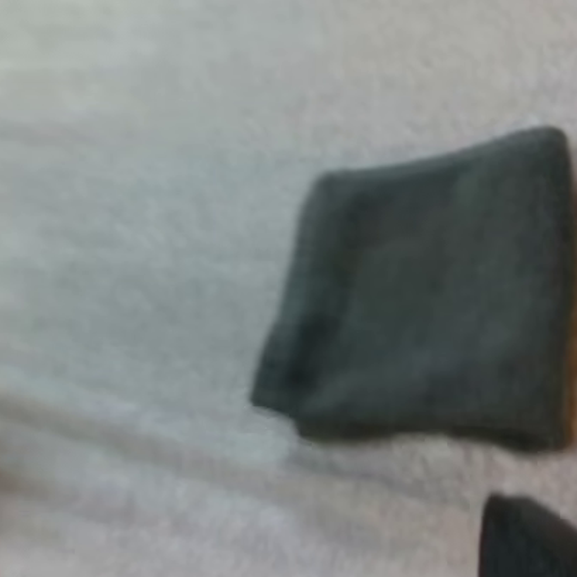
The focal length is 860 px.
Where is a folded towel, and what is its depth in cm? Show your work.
Position in the image: (430, 295)
Endpoints: (288, 274), (575, 291)
Span in the image = √((575 - 288)² + (291 - 274)²) = 288 px
Actual span ≈ 14.9 cm
Distance from the camera = focal length · actual span / span in the image = 860 · 14.9 / 288 = 44.5 cm
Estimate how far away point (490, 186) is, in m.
0.450
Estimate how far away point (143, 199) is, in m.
0.564
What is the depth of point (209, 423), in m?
0.480
